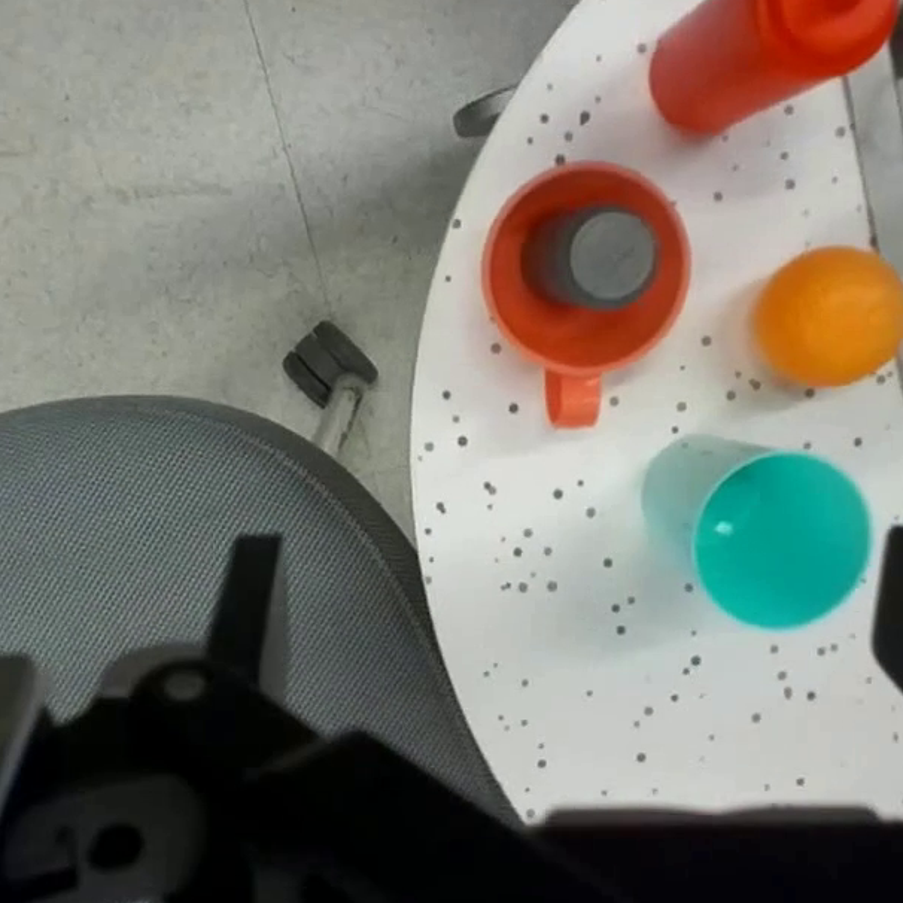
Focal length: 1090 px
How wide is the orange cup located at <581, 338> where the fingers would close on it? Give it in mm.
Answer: It's about 58 mm across.
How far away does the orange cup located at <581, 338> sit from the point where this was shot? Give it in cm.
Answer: About 30.9 cm.
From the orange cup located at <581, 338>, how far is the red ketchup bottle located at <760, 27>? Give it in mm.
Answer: Best guess: 93 mm.
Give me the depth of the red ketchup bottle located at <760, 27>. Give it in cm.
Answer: The red ketchup bottle located at <760, 27> sits about 25.2 cm away.
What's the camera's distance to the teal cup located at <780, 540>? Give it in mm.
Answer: Roughly 294 mm from the viewpoint.
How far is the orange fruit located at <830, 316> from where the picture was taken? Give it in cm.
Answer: 31.2 cm.
